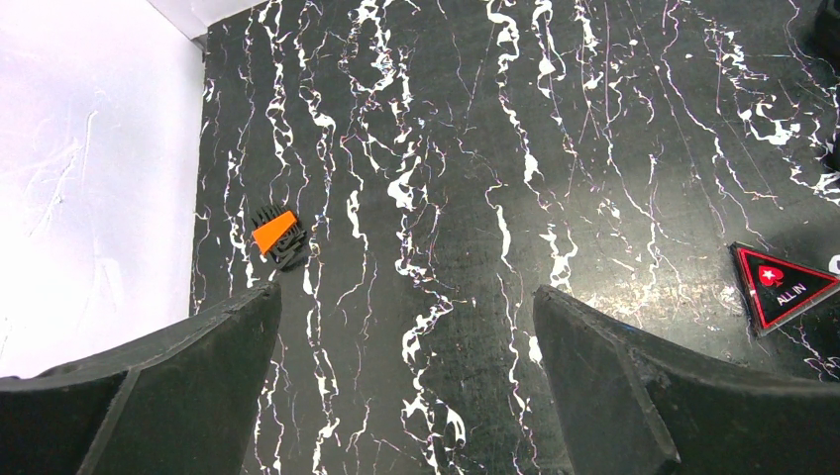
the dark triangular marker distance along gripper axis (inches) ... 3.3
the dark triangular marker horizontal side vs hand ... right
